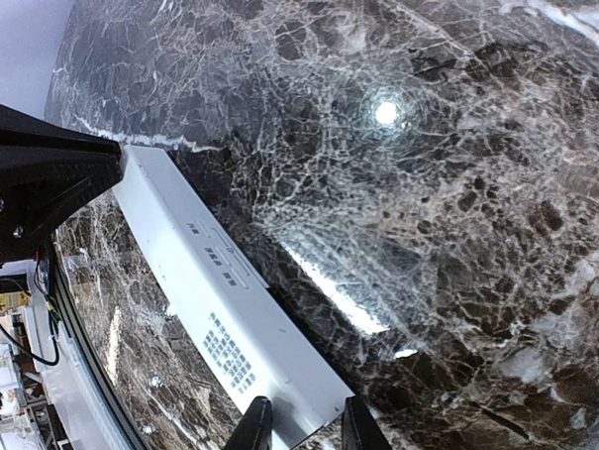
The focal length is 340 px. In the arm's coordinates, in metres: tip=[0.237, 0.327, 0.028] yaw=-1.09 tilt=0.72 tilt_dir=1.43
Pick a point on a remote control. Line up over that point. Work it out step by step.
Remote control: pixel (213, 298)
Spot straight below the gripper: (308, 410)
Offset right in the picture ≈ -0.033 m
Offset up in the picture ≈ 0.033 m
Picture right, in the arm's axes = (cos(yaw), sin(yaw)) = (cos(-1.09), sin(-1.09)) = (0.462, -0.887)
Picture up, in the arm's axes = (-sin(yaw), cos(yaw)) = (0.887, 0.462)
Move = offset right × picture right + offset up × picture up = -0.033 × (0.462, -0.887) + 0.033 × (0.887, 0.462) = (0.014, 0.045) m
New position = tip + move = (0.237, 0.327) + (0.014, 0.045) = (0.251, 0.372) m
Distance to move = √(0.014² + 0.045²) = 0.047 m
Lined up before moving (within 0.02 m)? 0.047 ≥ 0.02, so no
